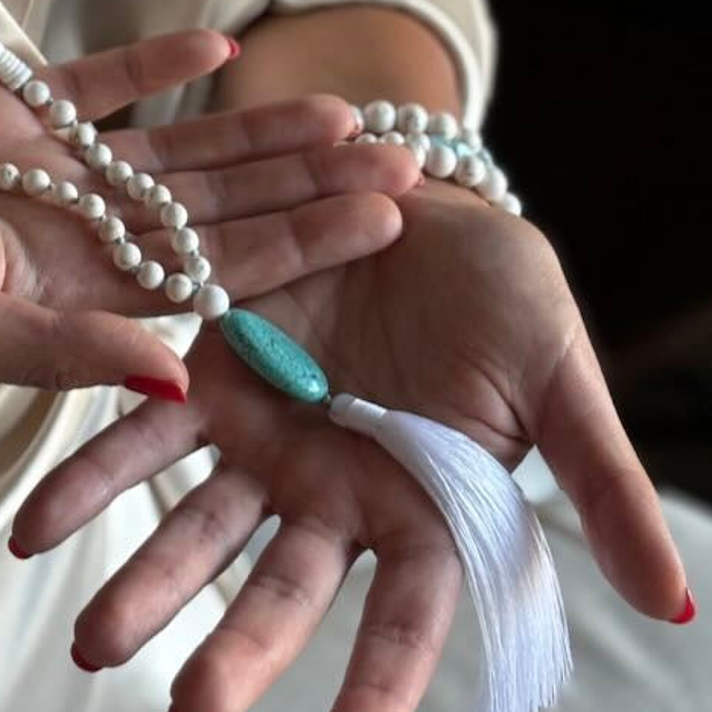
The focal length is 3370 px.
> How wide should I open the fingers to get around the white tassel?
2.0 cm.
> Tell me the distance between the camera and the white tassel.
75.2 cm.
